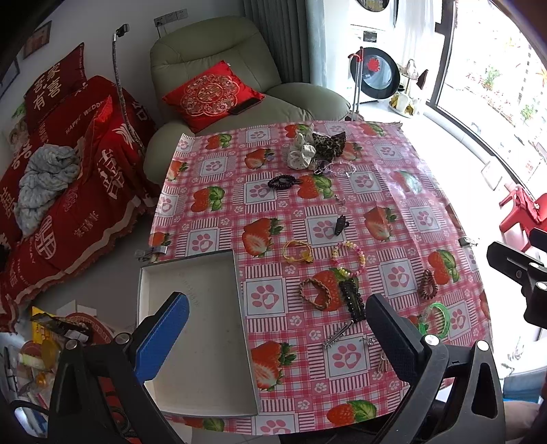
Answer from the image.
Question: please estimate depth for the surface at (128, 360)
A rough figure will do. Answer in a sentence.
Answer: It's about 2 in away.

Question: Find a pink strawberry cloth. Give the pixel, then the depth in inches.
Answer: (403, 191), 18 in

